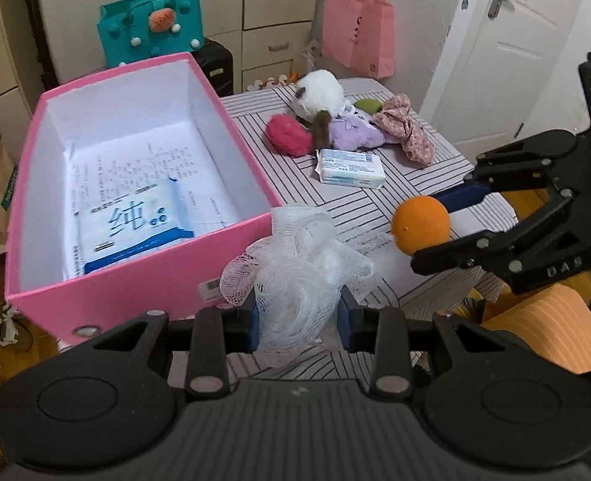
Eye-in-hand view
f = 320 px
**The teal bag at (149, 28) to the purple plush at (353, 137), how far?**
roughly 686 mm

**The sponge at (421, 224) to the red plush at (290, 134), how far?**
roughly 230 mm

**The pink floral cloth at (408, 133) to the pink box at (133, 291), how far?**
roughly 370 mm

